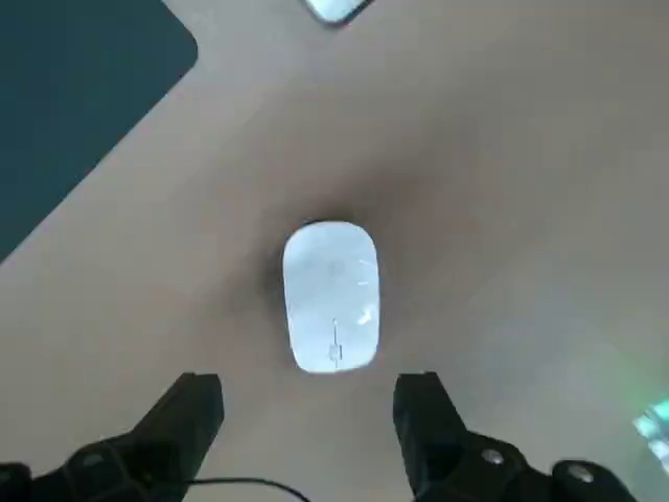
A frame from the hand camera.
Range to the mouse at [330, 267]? 23.2 centimetres from the camera.
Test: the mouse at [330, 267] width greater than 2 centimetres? yes
